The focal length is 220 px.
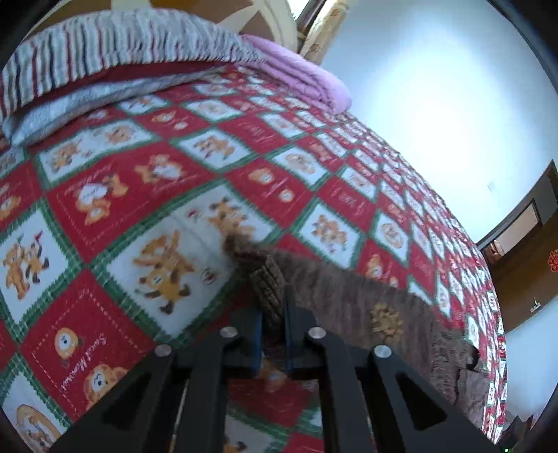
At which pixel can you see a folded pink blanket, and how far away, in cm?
[303, 76], 61.2 cm

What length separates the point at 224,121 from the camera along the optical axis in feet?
1.022

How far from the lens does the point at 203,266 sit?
157 millimetres

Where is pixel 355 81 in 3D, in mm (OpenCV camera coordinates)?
(660, -1243, 1269)

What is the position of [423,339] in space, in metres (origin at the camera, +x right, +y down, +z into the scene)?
(0.206, 0.139, 0.214)

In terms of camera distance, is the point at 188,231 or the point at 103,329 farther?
the point at 188,231

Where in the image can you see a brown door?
[517,282]

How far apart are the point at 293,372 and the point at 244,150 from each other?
0.926ft

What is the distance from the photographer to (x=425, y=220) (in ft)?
1.644

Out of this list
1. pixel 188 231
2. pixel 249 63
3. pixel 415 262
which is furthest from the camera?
pixel 249 63

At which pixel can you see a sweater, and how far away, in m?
(348, 296), 0.203 m

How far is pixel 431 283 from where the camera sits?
1.034 ft

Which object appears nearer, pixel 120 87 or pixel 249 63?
pixel 120 87

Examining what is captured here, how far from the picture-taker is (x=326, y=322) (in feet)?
0.567

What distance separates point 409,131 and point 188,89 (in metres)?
1.764

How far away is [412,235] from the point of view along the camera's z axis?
37.0cm

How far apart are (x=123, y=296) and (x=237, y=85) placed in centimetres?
56.7

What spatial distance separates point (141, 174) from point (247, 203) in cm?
11.7

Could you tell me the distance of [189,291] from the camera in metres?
0.140

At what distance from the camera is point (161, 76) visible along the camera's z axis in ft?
0.854
